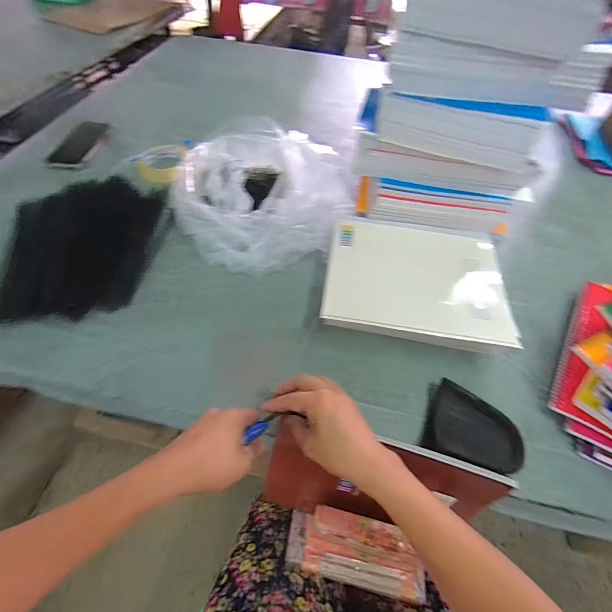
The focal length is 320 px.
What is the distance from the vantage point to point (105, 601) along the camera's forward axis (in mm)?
911

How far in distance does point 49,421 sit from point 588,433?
4.945 ft

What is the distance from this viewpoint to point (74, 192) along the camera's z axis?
581 mm

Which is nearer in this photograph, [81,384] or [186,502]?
[81,384]

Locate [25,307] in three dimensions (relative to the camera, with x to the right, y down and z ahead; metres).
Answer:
(-0.397, 0.002, 0.455)

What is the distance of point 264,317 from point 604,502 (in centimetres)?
46.9

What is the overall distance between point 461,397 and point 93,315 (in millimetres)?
516

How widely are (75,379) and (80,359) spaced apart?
0.088ft

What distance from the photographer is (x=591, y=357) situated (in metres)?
0.37

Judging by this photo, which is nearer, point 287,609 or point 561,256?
point 287,609

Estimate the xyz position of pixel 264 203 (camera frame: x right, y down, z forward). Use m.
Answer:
(-0.070, -0.171, 0.537)

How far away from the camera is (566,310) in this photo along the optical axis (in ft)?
1.64

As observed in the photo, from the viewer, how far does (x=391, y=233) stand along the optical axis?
52.3 centimetres

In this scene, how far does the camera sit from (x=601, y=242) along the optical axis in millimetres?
624

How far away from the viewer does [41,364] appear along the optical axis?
43.6 cm

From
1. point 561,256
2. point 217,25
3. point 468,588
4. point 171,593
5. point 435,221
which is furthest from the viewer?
point 217,25

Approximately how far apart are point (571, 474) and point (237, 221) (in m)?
0.55

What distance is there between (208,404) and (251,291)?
18.5 centimetres

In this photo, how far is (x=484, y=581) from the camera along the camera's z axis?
243 millimetres

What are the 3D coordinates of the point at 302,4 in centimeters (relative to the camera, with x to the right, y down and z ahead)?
(-1.8, -170.4, 181.9)

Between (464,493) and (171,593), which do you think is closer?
(464,493)

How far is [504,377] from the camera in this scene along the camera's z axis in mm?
439

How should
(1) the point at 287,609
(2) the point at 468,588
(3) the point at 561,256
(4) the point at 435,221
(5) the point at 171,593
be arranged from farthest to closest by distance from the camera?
(5) the point at 171,593
(3) the point at 561,256
(4) the point at 435,221
(1) the point at 287,609
(2) the point at 468,588
